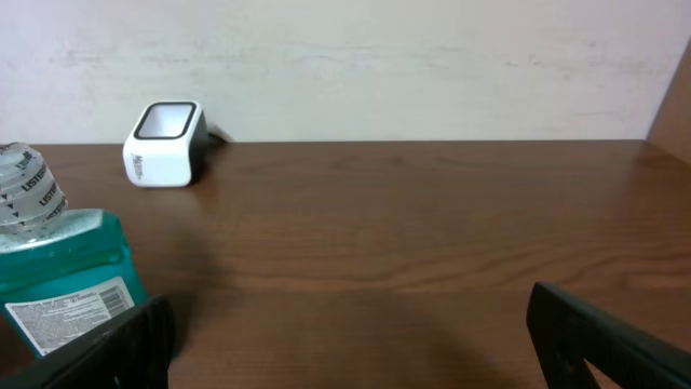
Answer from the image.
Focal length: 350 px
the teal mouthwash bottle L/R of the gripper - Left.
forward reach from the gripper tips to the teal mouthwash bottle - 77 mm.
